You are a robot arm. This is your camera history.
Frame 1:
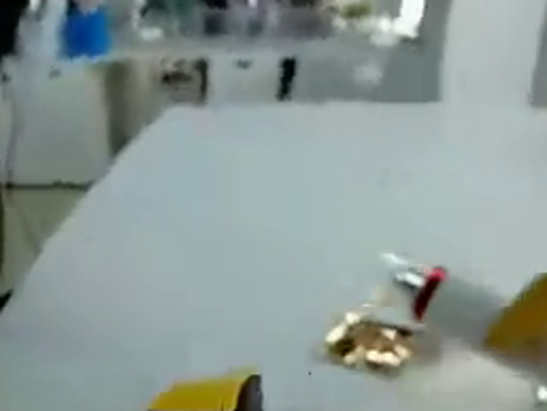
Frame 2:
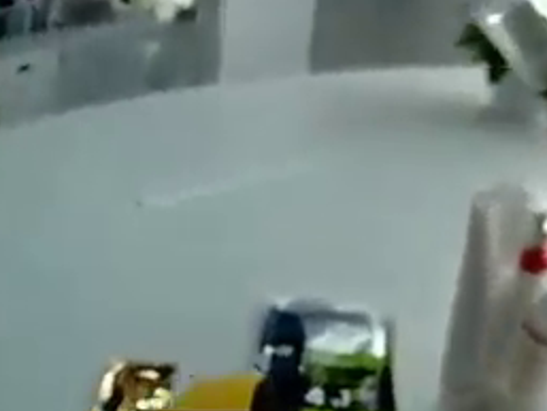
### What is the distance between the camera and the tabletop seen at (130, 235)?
Roughly 0.55m.

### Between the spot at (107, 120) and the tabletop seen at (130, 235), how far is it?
Best guess: 0.49m.

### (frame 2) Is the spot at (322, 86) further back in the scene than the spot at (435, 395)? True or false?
true

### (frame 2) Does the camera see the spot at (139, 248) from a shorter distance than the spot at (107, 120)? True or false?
true

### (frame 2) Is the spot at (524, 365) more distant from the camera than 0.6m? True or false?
false

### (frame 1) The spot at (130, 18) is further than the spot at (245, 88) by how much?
2.08m farther.

